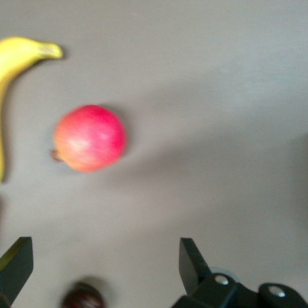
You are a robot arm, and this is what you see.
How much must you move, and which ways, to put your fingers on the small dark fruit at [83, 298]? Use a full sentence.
To bring the fingertips to the small dark fruit at [83, 298], the gripper must move 1.5 inches to the left, 4.8 inches down and 5.1 inches forward.
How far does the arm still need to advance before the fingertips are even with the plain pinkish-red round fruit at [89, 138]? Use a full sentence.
The axial distance from the jaws to the plain pinkish-red round fruit at [89, 138] is 3.6 inches.
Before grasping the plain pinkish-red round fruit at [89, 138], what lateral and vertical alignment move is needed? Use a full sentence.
Depth aside, aligning with the plain pinkish-red round fruit at [89, 138] needs a move of 0.9 inches to the left and 2.9 inches up.
